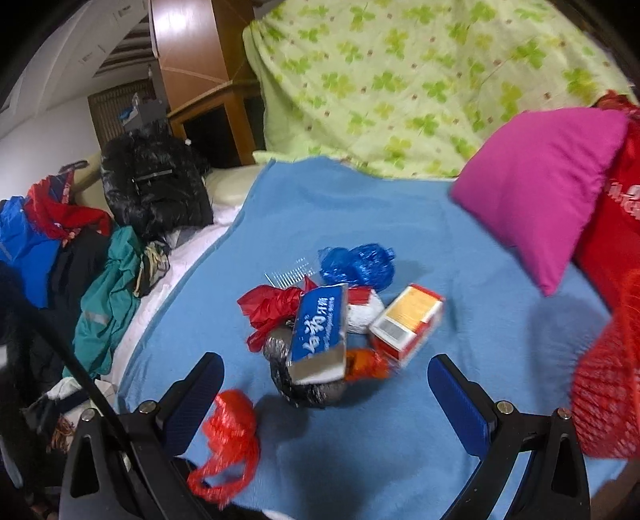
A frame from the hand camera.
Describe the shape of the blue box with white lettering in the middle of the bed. Rectangular, like a small carton.
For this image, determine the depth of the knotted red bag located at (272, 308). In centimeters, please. 30.4 cm
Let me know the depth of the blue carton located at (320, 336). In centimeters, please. 20.1 cm
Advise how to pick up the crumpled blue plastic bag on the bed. Pinch it gently from above.
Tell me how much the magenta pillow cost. Can't tell from the photo.
